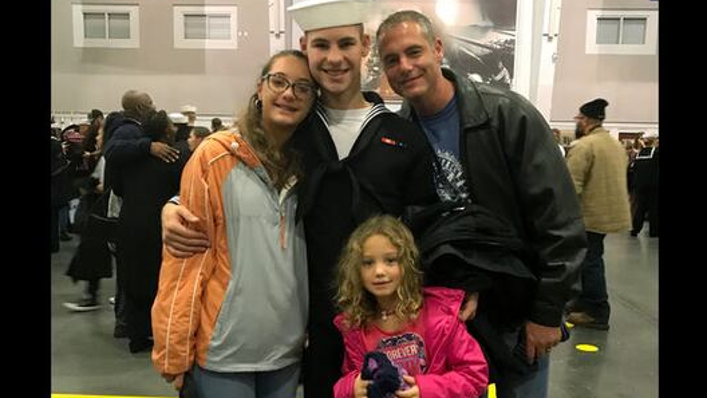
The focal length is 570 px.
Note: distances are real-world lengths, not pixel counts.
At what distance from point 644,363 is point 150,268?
11.8 ft

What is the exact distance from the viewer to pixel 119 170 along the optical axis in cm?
412

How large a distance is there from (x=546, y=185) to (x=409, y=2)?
6019mm

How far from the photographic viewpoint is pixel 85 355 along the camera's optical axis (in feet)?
13.5

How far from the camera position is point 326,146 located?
164cm

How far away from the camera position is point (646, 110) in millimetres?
8844

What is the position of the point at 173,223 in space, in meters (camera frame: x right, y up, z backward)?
(-0.49, -0.07, -1.54)

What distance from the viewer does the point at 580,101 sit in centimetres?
816

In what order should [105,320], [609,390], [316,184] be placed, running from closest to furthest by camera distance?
1. [316,184]
2. [609,390]
3. [105,320]

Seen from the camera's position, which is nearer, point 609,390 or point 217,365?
point 217,365

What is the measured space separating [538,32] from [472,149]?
6.57 m

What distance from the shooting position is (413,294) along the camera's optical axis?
1581 mm

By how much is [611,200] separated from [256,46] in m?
4.92

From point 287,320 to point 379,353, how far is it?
0.95ft

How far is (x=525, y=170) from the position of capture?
5.50 ft

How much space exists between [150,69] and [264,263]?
23.4ft

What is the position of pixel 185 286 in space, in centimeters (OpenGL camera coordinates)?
(-47, -24, -158)

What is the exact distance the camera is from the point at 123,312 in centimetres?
446

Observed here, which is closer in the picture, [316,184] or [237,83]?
[316,184]

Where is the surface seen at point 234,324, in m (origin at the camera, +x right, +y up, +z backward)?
(-0.34, -0.36, -1.61)

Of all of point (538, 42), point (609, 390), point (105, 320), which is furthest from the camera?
point (538, 42)

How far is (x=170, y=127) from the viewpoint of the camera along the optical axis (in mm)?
4131

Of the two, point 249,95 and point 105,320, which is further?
point 105,320
